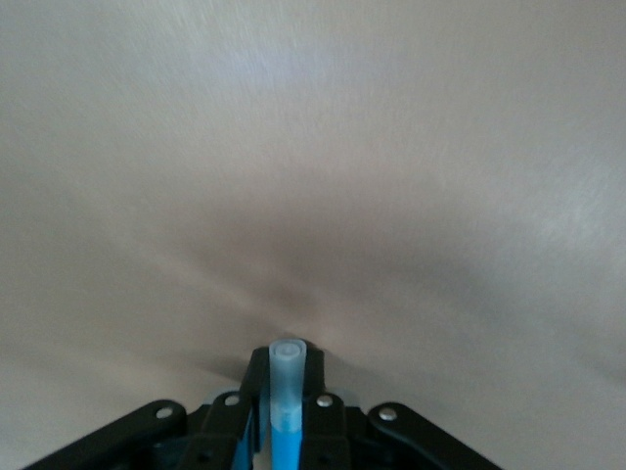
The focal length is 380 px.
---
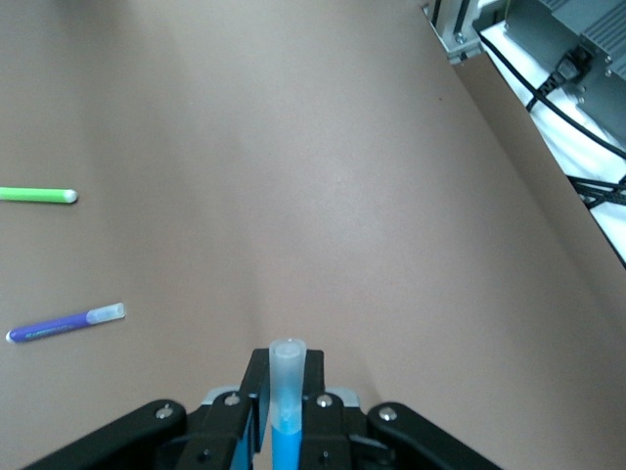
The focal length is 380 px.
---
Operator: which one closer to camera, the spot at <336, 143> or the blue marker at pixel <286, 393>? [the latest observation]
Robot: blue marker at pixel <286, 393>
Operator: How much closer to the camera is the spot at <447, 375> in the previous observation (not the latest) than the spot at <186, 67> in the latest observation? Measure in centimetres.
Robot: 32.1
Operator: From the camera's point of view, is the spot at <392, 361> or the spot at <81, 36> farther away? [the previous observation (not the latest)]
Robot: spot at <392, 361>
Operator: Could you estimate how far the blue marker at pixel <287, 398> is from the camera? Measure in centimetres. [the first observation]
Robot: 14.1
